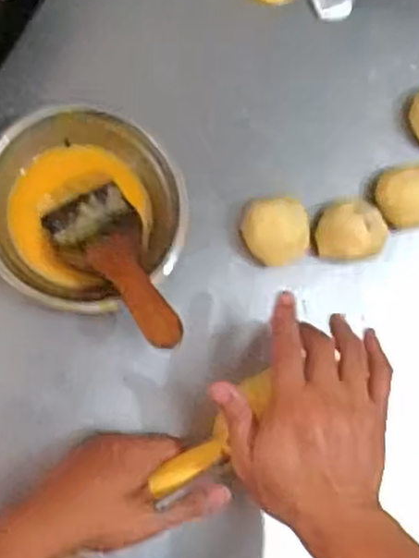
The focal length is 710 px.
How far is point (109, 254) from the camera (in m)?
0.561
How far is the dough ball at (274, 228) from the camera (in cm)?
61.8
